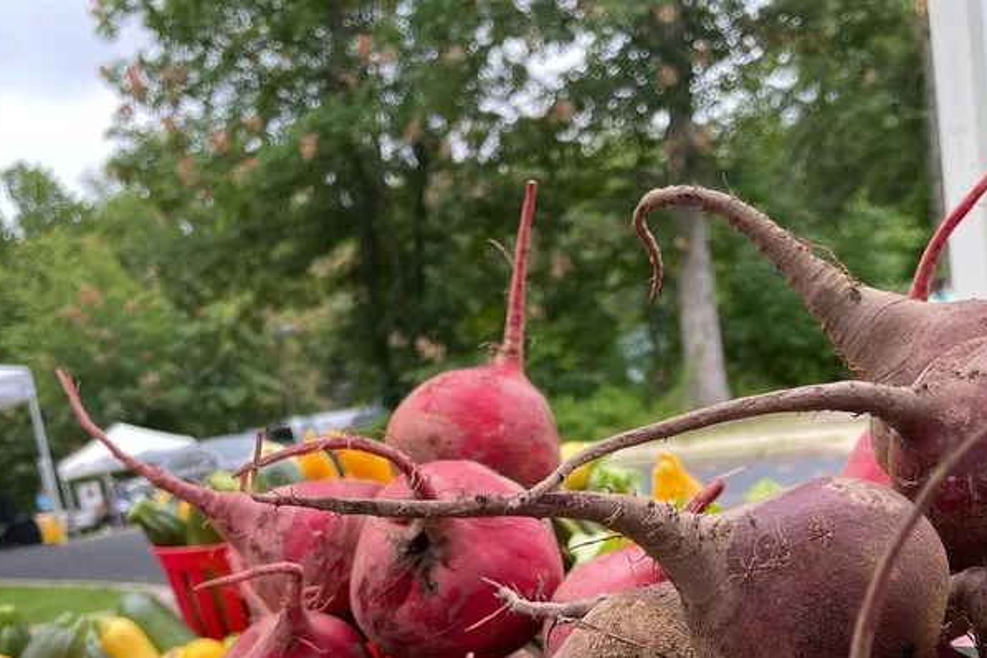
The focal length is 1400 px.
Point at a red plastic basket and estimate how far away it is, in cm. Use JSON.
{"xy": [204, 600], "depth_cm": 108.9}
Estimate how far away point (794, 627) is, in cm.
45.3
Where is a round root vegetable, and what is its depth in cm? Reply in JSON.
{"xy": [753, 576], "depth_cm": 45.8}
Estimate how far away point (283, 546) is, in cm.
68.6
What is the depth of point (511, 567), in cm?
64.7
